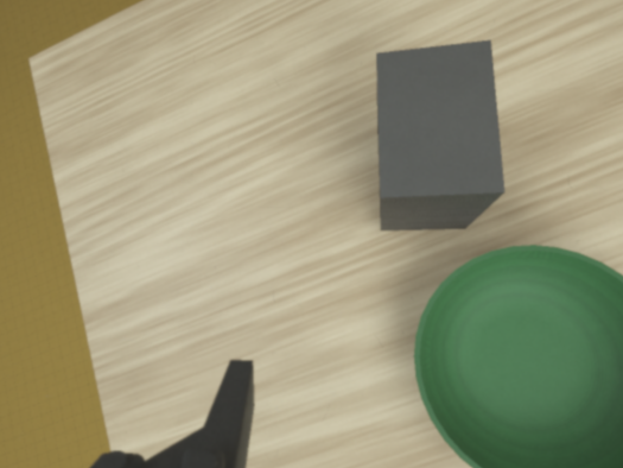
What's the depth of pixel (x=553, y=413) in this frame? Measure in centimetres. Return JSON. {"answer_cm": 22.0}
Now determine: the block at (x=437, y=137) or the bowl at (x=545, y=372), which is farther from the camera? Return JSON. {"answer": "bowl"}
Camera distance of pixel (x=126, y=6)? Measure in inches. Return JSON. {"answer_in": 47.6}
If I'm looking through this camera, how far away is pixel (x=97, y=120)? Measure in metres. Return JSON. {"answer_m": 0.311}
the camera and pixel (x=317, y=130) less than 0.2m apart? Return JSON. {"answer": false}
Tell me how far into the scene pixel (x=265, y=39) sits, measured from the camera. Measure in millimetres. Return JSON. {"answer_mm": 298}
